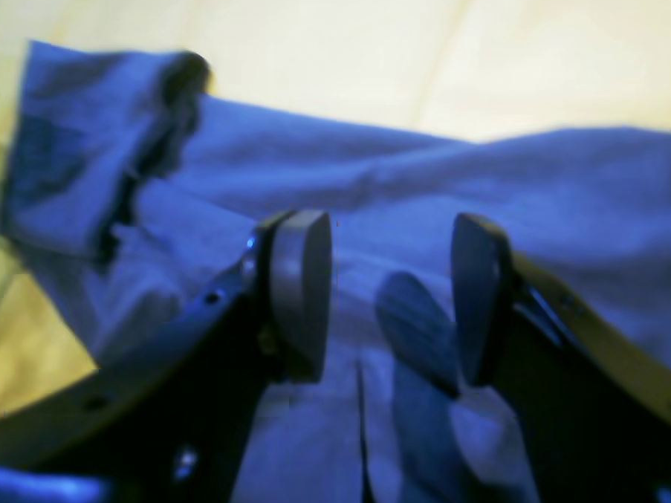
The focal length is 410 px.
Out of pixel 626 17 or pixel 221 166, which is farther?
pixel 221 166

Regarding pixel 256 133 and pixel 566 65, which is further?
pixel 256 133

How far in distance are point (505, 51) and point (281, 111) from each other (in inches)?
4.95

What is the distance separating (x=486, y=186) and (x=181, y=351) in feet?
0.470

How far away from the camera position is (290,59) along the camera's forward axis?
0.256 metres

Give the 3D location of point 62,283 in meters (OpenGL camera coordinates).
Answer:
(-0.185, -0.022, -0.303)

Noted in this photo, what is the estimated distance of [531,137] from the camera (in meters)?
0.162

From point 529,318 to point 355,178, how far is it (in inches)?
5.36

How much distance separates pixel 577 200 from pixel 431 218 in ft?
0.198

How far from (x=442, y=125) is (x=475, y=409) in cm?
12.8

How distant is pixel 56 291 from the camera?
305 mm

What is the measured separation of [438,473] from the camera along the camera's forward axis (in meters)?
0.146

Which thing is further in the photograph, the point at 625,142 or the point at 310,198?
the point at 310,198

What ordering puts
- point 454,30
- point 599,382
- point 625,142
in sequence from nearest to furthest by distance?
point 599,382, point 625,142, point 454,30

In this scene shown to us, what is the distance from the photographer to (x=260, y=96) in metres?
0.259

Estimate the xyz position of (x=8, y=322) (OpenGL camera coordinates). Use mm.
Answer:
(-238, -53, -328)

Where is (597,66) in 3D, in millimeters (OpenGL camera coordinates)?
(113, 80, -163)

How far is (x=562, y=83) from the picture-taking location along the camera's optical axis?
168 millimetres

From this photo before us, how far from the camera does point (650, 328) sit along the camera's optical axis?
0.419ft

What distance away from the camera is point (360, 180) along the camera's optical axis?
201 mm

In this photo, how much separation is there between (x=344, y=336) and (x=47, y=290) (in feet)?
0.810

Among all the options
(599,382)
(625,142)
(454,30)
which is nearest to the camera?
(599,382)

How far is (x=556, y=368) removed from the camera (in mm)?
70
